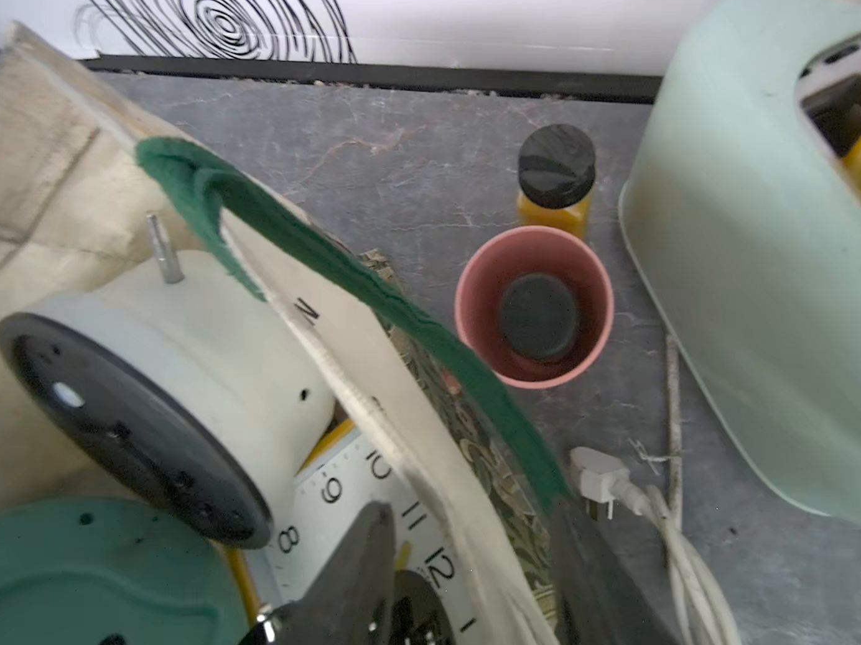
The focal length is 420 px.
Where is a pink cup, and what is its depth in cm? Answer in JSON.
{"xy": [535, 311], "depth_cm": 20.4}
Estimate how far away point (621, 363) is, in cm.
29.1
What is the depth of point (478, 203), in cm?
34.8
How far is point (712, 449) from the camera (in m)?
0.266
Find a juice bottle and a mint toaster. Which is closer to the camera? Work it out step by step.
Juice bottle: pixel (554, 182), depth ~ 22.4 cm
Mint toaster: pixel (790, 247), depth ~ 14.7 cm
Depths: 14.7 < 22.4
Answer: mint toaster
